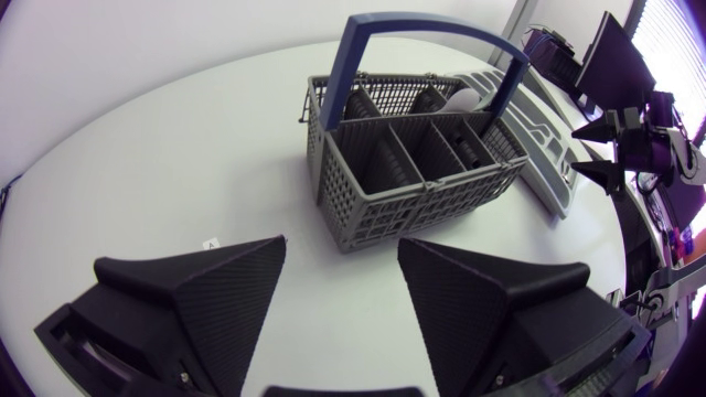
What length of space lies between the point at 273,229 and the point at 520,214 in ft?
1.214

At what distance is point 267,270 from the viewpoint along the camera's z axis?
87 millimetres

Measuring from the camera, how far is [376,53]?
1.829 feet

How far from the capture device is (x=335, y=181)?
0.207 metres

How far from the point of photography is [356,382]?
0.179m

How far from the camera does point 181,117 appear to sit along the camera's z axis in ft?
1.111

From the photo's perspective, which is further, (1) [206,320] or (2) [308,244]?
(2) [308,244]

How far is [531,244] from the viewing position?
29.8 cm

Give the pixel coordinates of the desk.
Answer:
[164,143]

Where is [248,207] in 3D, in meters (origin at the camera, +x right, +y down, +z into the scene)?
(-0.107, 0.032, 0.272)

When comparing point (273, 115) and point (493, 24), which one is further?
point (493, 24)

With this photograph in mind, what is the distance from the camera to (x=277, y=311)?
211 mm

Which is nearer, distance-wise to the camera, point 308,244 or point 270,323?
point 270,323

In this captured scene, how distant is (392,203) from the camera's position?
0.184 m

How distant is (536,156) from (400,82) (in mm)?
345

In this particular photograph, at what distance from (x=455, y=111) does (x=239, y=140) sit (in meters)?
0.280

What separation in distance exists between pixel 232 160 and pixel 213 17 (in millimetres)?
317

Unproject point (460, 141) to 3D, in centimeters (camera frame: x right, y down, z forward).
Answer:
(13.6, -4.4, 26.4)
